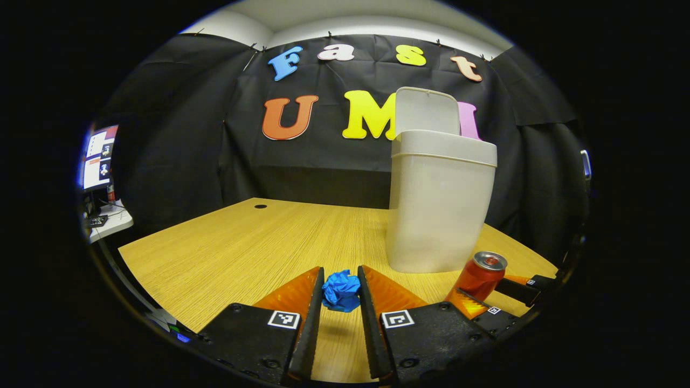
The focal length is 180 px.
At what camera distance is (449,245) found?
0.261 meters

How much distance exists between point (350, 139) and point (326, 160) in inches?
5.83

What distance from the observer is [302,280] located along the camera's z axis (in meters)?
0.115

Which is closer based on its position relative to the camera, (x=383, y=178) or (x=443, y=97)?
(x=443, y=97)

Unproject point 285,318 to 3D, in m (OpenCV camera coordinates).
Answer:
(-0.028, 0.067, 0.061)

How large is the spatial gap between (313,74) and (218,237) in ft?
3.049

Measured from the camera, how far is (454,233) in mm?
253

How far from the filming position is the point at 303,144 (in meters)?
0.738

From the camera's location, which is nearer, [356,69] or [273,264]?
[273,264]

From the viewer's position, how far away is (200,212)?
25.29 inches

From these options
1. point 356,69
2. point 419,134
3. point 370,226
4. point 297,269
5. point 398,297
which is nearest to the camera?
point 398,297

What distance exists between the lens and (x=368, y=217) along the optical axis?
609 mm

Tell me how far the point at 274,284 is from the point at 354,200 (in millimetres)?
548

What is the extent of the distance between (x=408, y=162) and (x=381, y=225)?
1.116 ft

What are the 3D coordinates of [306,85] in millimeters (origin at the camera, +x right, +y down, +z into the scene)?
(-188, -656, 692)

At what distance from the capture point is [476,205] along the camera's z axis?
23.5 centimetres

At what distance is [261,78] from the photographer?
666 millimetres
